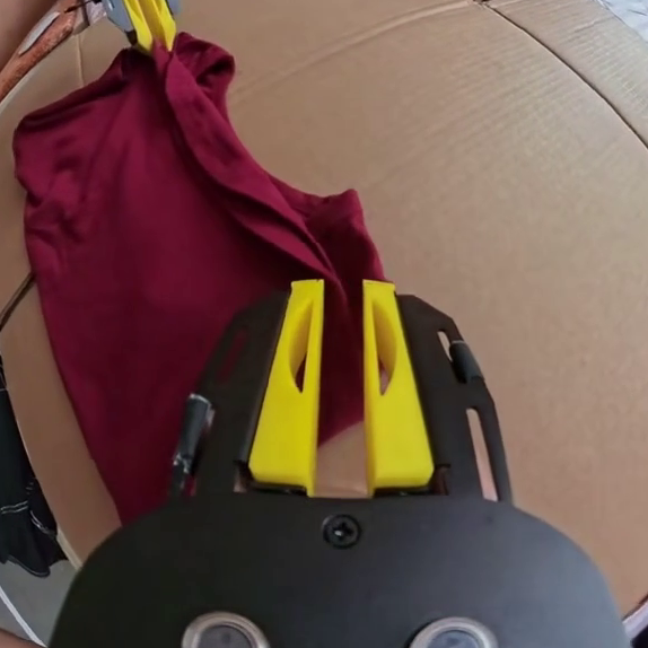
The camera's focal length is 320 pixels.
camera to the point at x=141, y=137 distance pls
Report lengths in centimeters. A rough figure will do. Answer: 28 centimeters.
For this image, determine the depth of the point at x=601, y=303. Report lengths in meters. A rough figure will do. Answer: 0.22 meters.
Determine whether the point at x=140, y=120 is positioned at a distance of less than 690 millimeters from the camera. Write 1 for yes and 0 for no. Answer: 1
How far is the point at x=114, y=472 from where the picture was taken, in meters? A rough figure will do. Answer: 0.25 meters.
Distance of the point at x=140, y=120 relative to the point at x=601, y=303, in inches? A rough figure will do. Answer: 21 inches.
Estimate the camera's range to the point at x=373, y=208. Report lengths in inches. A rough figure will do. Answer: 10 inches.
